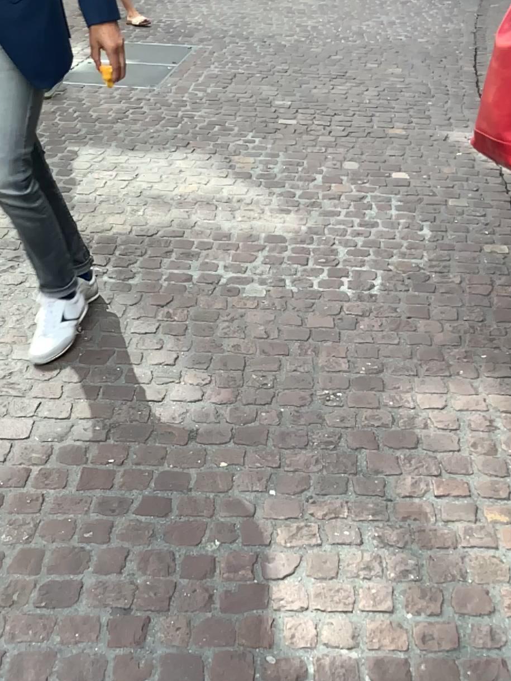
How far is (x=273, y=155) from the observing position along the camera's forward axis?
4.59 meters

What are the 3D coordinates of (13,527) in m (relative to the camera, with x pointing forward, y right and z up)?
(2.13, -0.58, -0.45)

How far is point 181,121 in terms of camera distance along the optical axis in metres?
5.08

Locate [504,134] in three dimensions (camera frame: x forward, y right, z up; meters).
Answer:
(1.94, 0.54, 0.44)

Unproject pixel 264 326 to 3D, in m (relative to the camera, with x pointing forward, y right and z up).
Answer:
(3.03, 0.03, 0.05)

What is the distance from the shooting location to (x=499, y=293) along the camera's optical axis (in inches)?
128

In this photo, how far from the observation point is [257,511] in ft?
7.15

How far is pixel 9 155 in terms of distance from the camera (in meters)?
2.62

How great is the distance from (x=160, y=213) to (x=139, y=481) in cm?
185

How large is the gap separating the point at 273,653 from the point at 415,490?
650 millimetres

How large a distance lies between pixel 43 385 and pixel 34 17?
1.02 meters

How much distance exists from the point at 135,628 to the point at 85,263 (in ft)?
4.95

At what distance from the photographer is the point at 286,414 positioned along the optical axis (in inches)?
101

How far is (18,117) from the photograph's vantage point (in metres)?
2.56

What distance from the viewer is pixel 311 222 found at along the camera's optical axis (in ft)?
12.6

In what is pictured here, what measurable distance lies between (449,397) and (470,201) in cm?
169

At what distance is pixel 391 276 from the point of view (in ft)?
11.1

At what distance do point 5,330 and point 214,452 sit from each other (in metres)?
0.99
